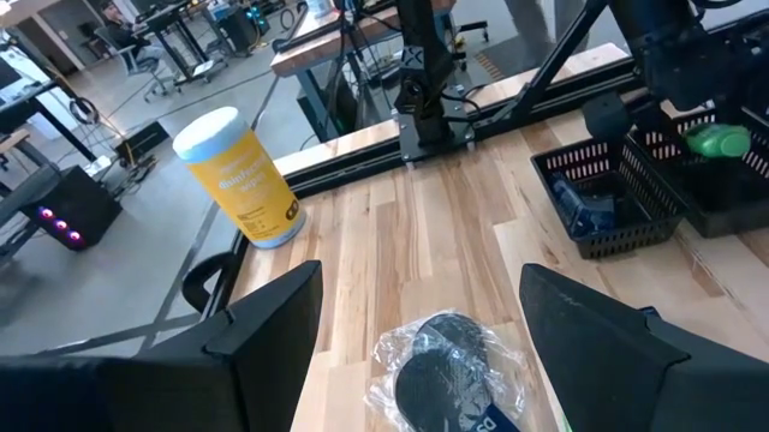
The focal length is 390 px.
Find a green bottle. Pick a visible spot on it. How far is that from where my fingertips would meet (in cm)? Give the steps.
Where the fingertips would meet: pixel (423, 287), depth ≈ 11.0 cm
Green bottle: pixel (716, 139), depth ≈ 39.9 cm
Ahead = object depth − fingertip depth = 39.9 − 11.0 = 28.9 cm
Right of the fingertips ≈ 33.2 cm
Down from the fingertips ≈ -10.2 cm
Distance = √(ahead² + right² + down²) = √(28.9² + 33.2² + (-10.2)²) = 45.2 cm
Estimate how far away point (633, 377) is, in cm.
6.3
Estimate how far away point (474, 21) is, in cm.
340.4
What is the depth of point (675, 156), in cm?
46.4
